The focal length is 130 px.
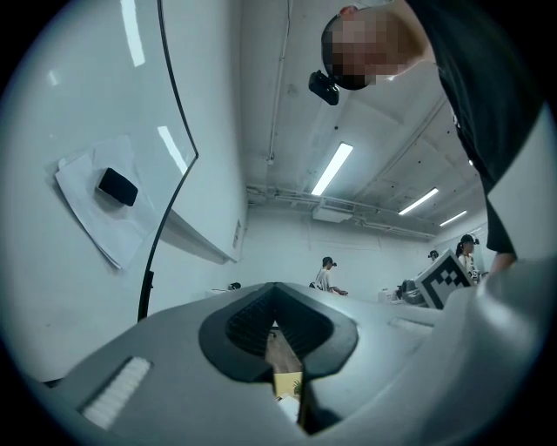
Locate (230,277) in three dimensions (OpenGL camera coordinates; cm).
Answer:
(-109.7, -122.3, -277.2)

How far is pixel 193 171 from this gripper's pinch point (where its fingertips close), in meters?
1.032

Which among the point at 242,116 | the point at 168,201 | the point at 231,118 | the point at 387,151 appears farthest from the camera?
the point at 387,151

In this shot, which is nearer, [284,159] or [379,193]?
[284,159]

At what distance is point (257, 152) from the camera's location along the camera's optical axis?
7.390 ft

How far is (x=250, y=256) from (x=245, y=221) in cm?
95.3

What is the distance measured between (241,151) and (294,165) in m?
1.162

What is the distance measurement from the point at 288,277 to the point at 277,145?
9.834 ft

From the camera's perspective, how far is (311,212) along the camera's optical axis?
402.8cm

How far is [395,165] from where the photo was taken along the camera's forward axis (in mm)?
2465

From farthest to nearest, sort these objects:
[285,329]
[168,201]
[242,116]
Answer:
[242,116], [168,201], [285,329]

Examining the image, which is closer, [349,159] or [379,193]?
[349,159]

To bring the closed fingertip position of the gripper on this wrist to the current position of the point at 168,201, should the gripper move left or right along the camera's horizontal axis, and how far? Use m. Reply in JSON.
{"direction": "left", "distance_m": 0.447}

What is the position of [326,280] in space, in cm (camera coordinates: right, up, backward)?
(88.4, -104.7, -221.5)

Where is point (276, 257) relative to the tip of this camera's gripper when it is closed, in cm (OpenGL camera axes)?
(-6.3, -81.3, -320.5)

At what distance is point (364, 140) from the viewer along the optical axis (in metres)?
2.071

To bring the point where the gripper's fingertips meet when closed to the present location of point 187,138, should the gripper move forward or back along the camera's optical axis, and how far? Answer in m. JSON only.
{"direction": "forward", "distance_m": 0.353}

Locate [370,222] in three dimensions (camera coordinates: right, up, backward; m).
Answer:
(2.907, 0.039, -3.671)

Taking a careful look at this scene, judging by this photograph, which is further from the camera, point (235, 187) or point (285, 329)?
point (235, 187)

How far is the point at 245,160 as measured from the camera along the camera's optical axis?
7.943ft

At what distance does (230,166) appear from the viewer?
1.657 metres

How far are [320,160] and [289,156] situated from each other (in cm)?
67.3

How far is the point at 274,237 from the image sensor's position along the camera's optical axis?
352.5 cm

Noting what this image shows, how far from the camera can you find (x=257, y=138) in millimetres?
1998

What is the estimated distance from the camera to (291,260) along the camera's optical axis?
3337 millimetres

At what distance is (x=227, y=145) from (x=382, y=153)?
10.047ft

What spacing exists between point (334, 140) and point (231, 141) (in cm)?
192.3
